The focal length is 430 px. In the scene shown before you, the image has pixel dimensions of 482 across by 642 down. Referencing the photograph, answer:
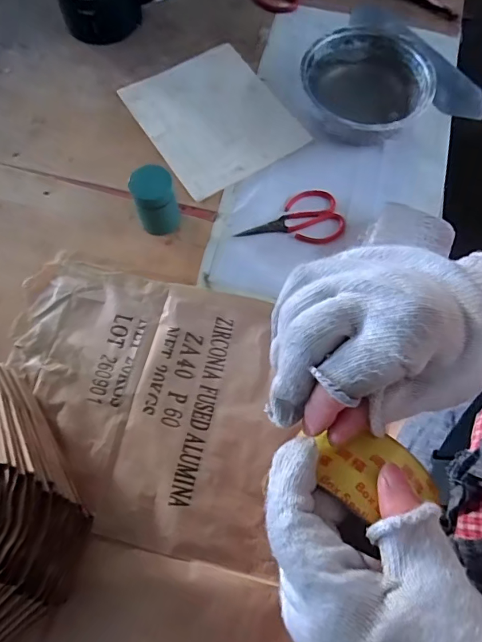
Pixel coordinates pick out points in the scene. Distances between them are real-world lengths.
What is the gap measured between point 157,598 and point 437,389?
46.6 cm

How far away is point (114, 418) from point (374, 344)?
18.80 inches

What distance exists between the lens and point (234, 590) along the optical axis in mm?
514

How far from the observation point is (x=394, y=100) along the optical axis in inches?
31.50

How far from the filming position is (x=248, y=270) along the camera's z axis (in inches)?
27.11

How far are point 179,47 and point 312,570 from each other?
38.34 inches

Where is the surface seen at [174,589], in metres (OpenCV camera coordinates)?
(-0.079, 0.319, 0.514)

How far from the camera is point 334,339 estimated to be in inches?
7.79

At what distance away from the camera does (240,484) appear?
55.6cm

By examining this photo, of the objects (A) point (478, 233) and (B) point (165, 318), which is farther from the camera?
(A) point (478, 233)

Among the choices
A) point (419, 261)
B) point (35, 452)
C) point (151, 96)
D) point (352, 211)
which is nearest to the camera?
point (419, 261)

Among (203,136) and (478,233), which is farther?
(478,233)

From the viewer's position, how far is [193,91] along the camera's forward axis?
2.681ft

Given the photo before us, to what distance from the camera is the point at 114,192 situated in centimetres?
72.8

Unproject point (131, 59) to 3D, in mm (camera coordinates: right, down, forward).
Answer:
(-215, -517, 854)

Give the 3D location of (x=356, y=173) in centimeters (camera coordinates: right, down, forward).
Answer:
(20.0, -25.6, 75.0)

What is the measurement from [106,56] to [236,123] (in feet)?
1.015

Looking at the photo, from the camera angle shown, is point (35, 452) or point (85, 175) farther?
point (85, 175)

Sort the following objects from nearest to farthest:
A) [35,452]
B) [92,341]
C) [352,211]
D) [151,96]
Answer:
[35,452] < [92,341] < [352,211] < [151,96]

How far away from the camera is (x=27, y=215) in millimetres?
707

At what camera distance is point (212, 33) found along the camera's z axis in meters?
0.892

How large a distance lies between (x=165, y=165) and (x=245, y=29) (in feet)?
1.254

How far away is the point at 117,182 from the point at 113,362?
31.8 centimetres
